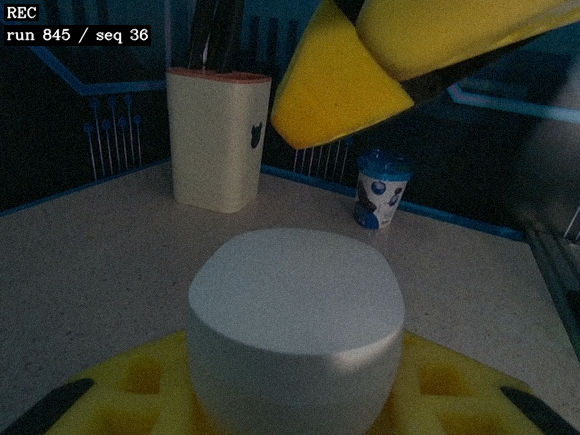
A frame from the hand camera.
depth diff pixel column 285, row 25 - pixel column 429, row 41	0.632 meters
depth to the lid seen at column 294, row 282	0.062 meters
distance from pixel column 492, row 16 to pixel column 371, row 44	0.021 meters
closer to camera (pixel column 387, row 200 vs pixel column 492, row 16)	Pixel column 492, row 16
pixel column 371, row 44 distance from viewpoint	0.070 meters
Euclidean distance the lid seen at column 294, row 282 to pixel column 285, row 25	0.747 meters
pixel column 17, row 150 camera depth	0.509 meters
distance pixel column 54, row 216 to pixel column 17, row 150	0.118 meters
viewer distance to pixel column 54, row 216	0.490 meters
